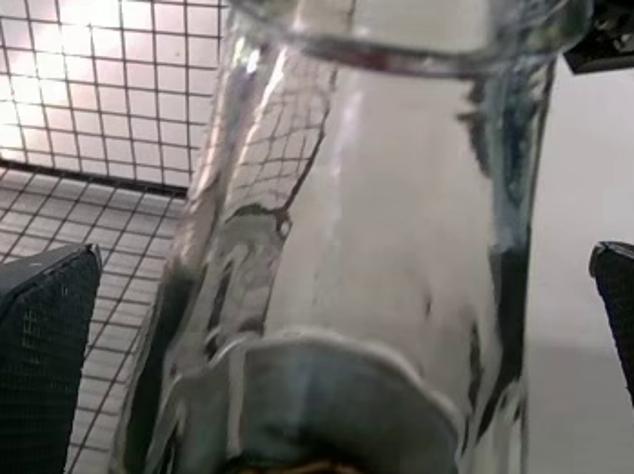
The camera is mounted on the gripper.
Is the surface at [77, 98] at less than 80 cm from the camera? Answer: yes
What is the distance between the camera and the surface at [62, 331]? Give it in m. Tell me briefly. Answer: From the lens, the surface at [62, 331] is about 0.080 m away.
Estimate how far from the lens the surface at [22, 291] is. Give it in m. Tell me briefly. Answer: Along the camera's viewing axis, the surface at [22, 291] is 0.075 m out.
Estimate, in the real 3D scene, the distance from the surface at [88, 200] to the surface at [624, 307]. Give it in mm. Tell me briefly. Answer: Between the surface at [88, 200] and the surface at [624, 307], the distance is 251 mm.
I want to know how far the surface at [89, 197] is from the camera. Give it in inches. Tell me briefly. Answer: From where the picture was taken, the surface at [89, 197] is about 12.0 in away.
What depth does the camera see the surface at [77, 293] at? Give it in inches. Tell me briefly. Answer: Relative to the camera, the surface at [77, 293] sits at a depth of 3.4 in.
